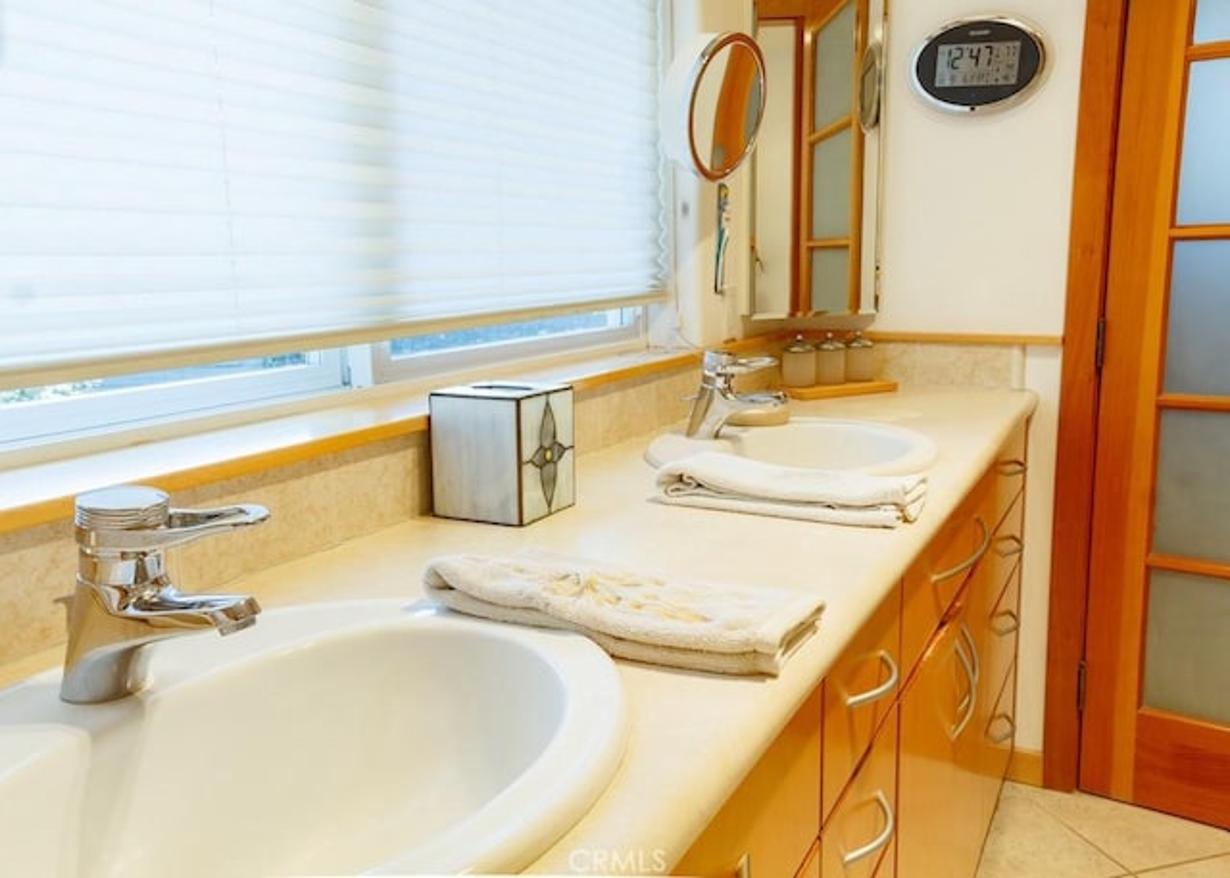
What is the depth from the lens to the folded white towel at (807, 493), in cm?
129.3
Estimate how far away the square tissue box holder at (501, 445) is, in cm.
127.5
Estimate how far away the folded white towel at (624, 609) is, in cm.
85.3
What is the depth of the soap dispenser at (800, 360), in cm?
229.3
